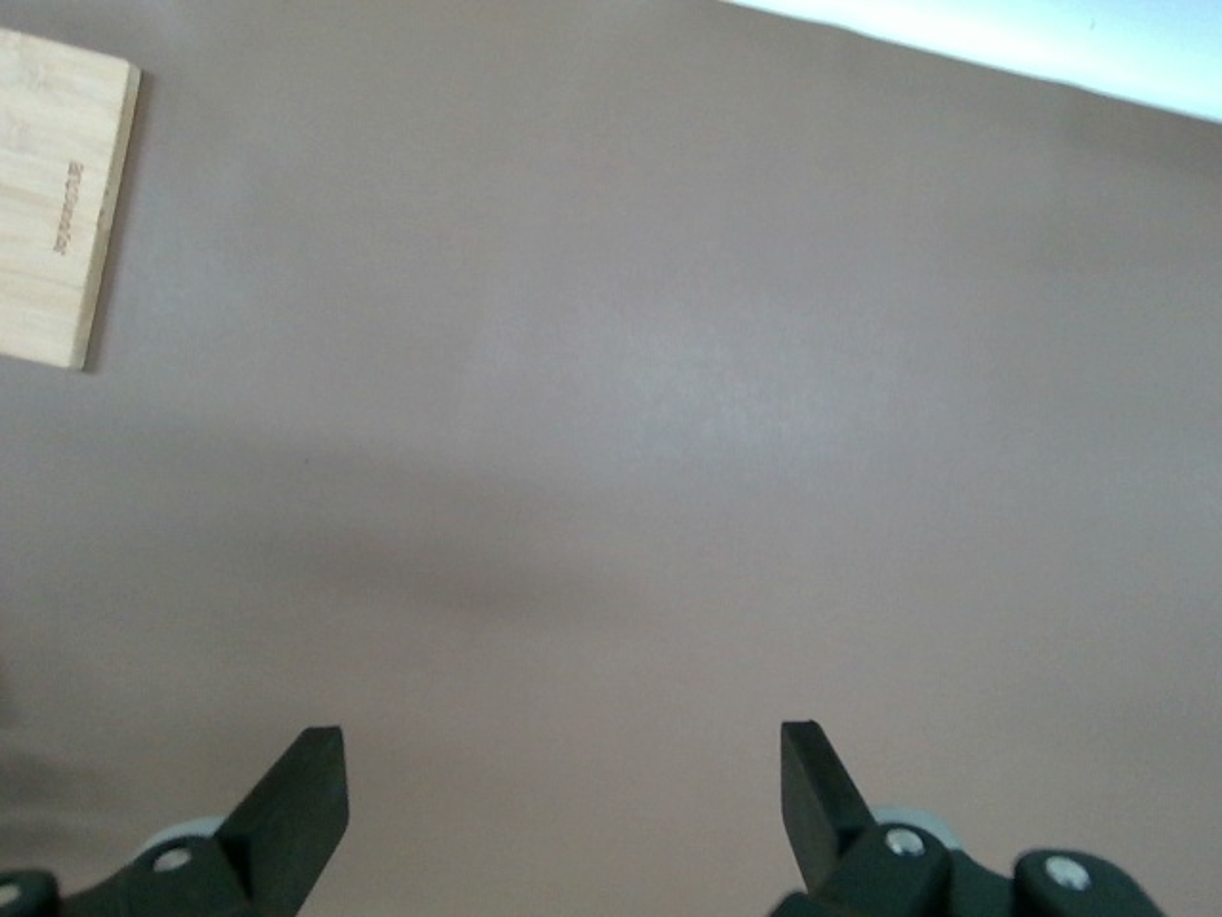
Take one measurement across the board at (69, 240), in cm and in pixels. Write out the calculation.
Real span ≈ 23.9 cm
Edges: (69, 46), (69, 367)
Span in the image = 367 - 46 = 321 px
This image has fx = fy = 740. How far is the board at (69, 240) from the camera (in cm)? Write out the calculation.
Distance from the camera = focal length · real span / span in the image = 740 · 23.9 / 321 = 55.1 cm
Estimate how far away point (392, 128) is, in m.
0.577
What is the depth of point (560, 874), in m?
0.617
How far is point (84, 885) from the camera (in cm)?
60.2
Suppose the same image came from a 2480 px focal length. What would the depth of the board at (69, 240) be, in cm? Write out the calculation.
Distance from the camera = focal length · real span / span in the image = 2480 · 23.9 / 321 = 184.6 cm
